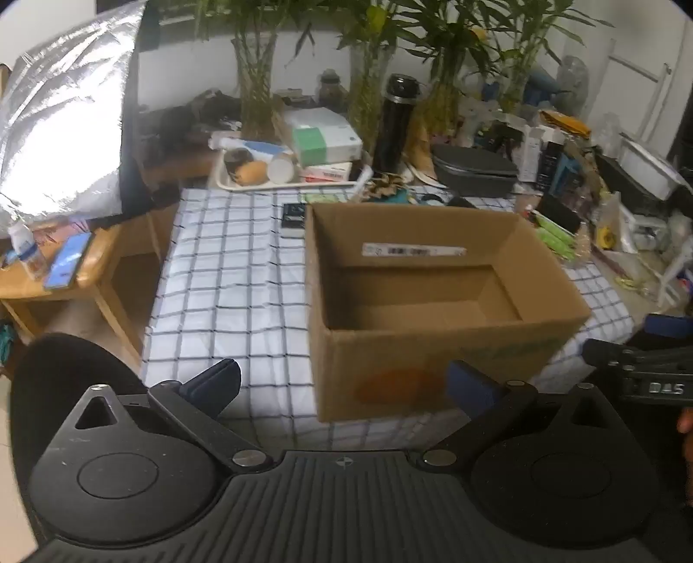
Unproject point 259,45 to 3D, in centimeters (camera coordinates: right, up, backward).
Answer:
(-18.1, 52.3, -52.8)

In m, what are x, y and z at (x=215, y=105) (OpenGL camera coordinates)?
(-0.403, 0.576, -0.838)

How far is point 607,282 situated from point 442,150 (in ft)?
1.66

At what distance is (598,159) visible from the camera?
2.097ft

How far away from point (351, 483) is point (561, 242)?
718 mm

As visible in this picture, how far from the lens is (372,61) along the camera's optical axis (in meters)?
0.59

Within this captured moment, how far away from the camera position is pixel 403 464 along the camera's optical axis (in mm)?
59

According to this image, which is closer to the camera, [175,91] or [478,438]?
[478,438]

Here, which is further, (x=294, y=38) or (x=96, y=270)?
(x=294, y=38)

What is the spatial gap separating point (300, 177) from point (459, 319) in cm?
44.1

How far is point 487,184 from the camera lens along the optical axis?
661 mm

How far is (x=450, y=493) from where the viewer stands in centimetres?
4.9

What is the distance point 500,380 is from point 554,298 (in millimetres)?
108

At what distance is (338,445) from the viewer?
0.39 m

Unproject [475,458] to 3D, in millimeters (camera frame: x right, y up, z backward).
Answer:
(30, -38, -61)

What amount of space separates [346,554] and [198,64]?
1.37 meters

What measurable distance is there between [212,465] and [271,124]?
0.77m

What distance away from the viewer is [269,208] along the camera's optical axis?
0.58 m

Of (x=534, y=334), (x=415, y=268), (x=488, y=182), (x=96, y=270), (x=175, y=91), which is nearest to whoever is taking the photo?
(x=534, y=334)

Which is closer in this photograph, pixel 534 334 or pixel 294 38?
pixel 534 334

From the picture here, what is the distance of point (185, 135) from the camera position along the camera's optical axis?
83.0 centimetres

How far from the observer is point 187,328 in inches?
15.28

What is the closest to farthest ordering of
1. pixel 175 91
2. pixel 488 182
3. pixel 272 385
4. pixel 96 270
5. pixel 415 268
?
pixel 272 385
pixel 415 268
pixel 96 270
pixel 488 182
pixel 175 91
